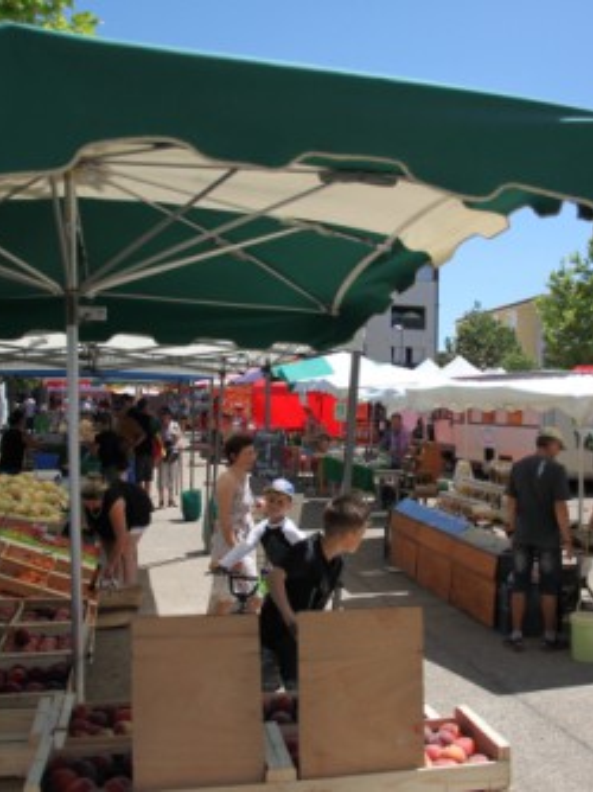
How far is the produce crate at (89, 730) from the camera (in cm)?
320.1
